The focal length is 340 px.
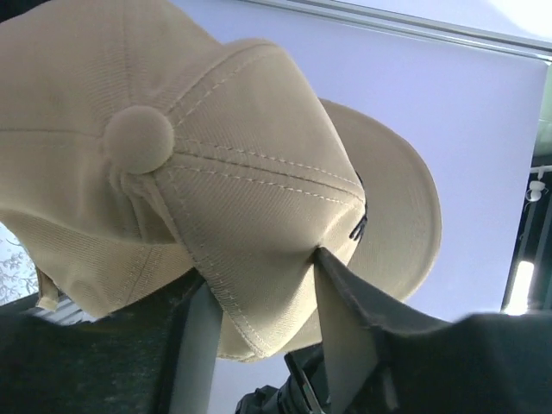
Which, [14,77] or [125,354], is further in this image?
[14,77]

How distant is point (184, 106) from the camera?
0.102 meters

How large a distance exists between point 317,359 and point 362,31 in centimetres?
71.0

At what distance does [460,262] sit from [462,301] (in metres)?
0.093

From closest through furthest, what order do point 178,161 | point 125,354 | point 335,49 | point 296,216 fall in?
point 125,354 → point 178,161 → point 296,216 → point 335,49

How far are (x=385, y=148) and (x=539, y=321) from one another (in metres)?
0.211

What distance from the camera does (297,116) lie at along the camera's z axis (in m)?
0.125

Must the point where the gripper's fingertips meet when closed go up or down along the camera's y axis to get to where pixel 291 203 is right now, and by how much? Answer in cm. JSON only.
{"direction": "up", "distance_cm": 2.1}

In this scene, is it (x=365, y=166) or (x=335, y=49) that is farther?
(x=335, y=49)

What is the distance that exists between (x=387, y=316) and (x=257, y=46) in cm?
9.7

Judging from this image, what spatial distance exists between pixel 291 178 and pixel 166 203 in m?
0.042

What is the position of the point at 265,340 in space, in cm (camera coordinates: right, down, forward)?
(-0.5, 5.3, 13.9)

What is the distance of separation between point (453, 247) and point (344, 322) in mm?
786

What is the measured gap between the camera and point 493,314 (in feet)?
0.115

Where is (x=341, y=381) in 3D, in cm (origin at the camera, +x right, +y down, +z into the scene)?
(1.7, 4.6, 9.0)

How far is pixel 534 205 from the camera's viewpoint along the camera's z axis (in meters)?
2.599

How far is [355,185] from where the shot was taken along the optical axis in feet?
0.459

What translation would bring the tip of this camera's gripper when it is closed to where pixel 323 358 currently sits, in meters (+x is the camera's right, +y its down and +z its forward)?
(0.040, 0.098, 0.117)

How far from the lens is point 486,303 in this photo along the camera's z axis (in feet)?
2.548

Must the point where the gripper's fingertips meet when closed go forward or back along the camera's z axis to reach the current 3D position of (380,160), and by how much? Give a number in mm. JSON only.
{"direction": "forward", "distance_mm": 80}

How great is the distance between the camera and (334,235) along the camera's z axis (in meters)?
0.141

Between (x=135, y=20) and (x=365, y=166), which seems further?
(x=365, y=166)

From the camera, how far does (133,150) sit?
0.316 feet

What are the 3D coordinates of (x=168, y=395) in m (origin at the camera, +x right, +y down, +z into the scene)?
(-0.023, 0.038, 0.069)

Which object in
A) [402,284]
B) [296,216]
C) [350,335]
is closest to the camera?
[350,335]

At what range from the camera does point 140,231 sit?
0.364 feet

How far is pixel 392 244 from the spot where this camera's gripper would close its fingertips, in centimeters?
10.5
